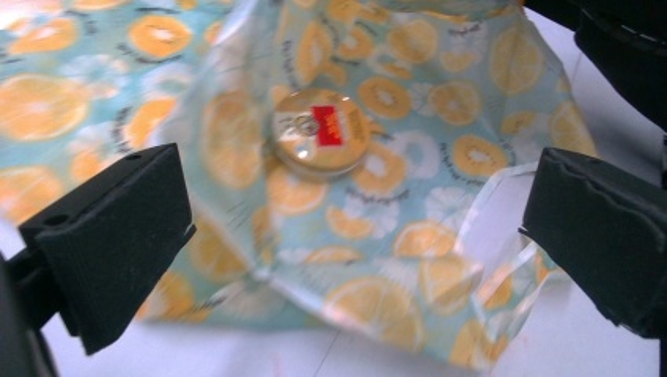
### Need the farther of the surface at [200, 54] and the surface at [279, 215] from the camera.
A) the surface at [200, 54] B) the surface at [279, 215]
A) the surface at [200, 54]

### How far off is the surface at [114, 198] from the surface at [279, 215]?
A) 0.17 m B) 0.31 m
A) 0.17 m

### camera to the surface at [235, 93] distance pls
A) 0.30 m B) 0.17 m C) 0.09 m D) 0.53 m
B) 0.17 m

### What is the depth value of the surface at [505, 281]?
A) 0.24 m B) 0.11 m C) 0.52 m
A) 0.24 m

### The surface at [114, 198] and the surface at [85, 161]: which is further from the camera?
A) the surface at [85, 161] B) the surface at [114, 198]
A) the surface at [85, 161]

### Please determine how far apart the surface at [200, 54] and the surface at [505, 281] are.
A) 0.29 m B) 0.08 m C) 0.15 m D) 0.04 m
A) 0.29 m

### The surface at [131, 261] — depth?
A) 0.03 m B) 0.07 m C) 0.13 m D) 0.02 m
B) 0.07 m

